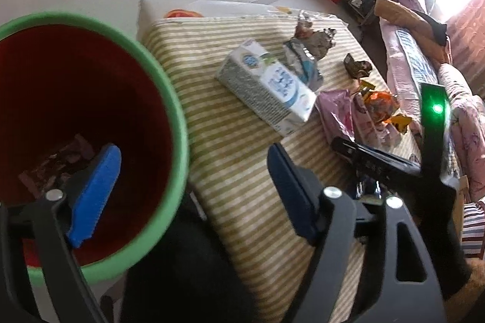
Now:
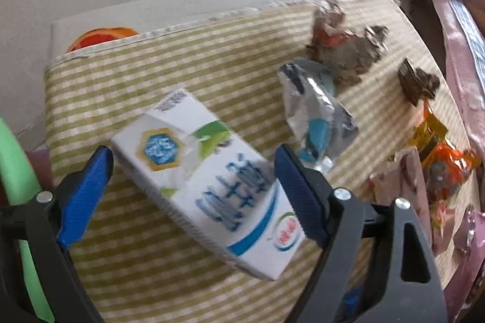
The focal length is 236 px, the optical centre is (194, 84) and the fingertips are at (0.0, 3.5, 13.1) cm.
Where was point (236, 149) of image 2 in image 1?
[278, 65]
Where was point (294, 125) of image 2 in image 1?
[294, 67]
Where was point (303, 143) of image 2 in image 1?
[301, 72]
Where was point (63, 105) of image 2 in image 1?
[174, 45]
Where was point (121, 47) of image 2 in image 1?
[199, 21]
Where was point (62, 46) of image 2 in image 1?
[157, 14]
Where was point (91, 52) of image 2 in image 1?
[182, 20]
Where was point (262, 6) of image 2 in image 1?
[266, 15]
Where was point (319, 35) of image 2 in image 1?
[299, 32]
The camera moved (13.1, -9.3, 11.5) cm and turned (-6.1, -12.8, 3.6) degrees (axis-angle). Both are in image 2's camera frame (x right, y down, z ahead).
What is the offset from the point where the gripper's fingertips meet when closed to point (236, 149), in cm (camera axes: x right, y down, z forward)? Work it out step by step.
In image 1: (278, 65)
Lens distortion: small
With the camera's turn undone = (278, 65) rotated by (6.1, 12.8, -3.6) degrees = (343, 28)
Disparity in y = 28 - 149 = -121 px
Pixels from centre = 28 - 84 = -56 px
Depth = (focal length × move down - pixels from centre × move ahead) / disparity = (236 × (-9.3) - (-56) × 11.5) / (-121) = (-2194.8 - (-644)) / (-121) = -1550.8 / (-121) = 12.8 cm
Right of the camera ≈ 2.4 cm
Down from the camera ≈ 3.7 cm
Offset = (right, down, depth) - fingertips = (2.4, 3.7, 12.8) - (0.0, 3.5, 13.1) = (2.4, 0.2, -0.3) cm
Is that point where the fingertips would close? maybe
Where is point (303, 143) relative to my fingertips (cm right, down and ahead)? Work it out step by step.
In image 1: (301, 72)
Lens distortion: too large to triangulate
Estimated depth ≈ 13.6 cm
Right of the camera ≈ 7.0 cm
Down from the camera ≈ 3.8 cm
Offset = (right, down, depth) - fingertips = (7.0, 3.8, 13.6) - (0.0, 3.5, 13.1) = (7.0, 0.3, 0.5) cm
Is that point where the fingertips would close? no
